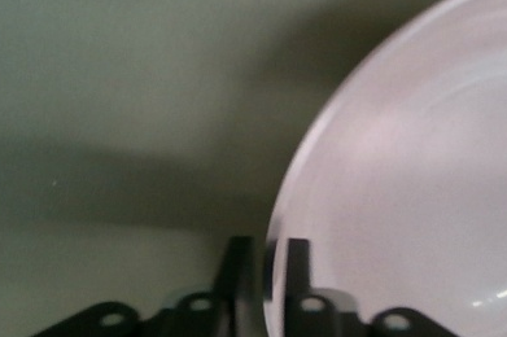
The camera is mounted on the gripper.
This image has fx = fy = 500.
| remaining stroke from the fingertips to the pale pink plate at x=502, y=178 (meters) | 0.031 |
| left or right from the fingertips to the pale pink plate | right |
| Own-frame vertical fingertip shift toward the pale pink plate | up |
